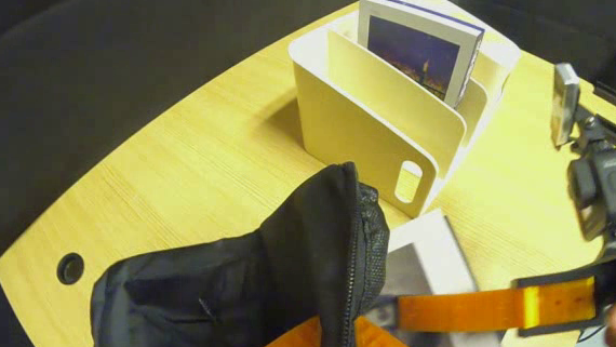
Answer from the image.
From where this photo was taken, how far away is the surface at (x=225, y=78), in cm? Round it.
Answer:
~67 centimeters
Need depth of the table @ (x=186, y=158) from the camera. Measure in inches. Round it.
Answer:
~21 inches
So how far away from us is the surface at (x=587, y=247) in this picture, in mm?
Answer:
~398 millimeters
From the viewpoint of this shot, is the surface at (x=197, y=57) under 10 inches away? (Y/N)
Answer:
N
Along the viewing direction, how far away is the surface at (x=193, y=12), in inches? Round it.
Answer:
~19 inches
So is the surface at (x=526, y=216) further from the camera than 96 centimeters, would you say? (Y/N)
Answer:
N
